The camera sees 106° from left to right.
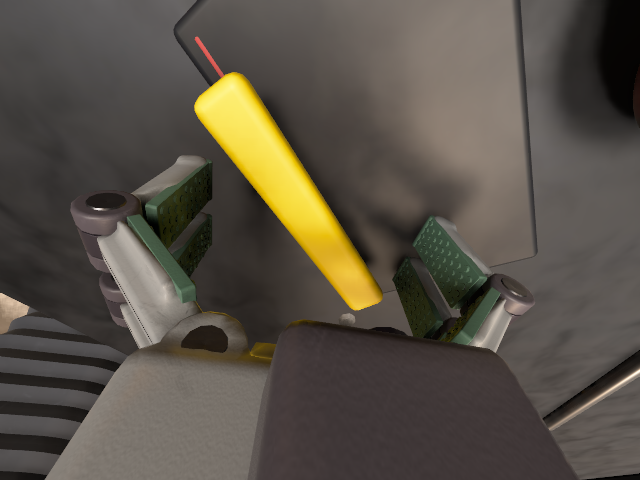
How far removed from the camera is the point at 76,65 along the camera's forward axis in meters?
0.13

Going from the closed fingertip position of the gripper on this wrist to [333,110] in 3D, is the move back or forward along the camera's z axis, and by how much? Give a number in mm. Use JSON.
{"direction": "back", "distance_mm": 33}

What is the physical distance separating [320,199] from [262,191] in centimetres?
2.4

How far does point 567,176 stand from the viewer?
0.17 metres

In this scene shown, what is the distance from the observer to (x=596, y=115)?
0.497 feet

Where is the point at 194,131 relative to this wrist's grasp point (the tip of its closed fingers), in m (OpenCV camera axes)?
(-0.078, -0.063, 0.018)

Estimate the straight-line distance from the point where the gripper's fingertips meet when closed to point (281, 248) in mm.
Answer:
82

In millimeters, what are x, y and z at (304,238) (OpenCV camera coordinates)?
(-7, -1, 113)

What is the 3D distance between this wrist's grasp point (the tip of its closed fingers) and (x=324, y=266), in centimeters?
2.3

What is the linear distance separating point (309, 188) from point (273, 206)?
0.02 metres

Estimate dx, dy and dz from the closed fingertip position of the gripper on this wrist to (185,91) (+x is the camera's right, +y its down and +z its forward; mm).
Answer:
(-76, -80, 6)

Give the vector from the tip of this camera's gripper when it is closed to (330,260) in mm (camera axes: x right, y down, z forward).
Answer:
(7, 16, -15)

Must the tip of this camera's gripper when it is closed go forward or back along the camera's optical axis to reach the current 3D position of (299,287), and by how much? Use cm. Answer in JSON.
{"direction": "forward", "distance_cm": 10.4}

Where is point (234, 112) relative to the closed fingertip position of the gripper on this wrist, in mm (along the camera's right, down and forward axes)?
(-27, -37, -54)

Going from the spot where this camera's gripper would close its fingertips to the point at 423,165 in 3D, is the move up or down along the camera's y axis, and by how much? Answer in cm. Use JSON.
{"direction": "up", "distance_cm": 2.9}

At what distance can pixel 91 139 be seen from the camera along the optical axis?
15.7 cm

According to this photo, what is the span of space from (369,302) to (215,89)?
0.12m

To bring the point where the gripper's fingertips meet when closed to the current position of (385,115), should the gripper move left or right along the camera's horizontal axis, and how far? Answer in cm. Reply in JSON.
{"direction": "right", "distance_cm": 2.9}

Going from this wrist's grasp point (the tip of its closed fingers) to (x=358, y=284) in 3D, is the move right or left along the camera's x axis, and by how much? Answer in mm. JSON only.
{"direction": "right", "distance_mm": 22}

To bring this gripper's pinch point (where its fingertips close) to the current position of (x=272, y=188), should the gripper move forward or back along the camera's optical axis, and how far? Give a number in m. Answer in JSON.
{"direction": "back", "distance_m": 0.037}
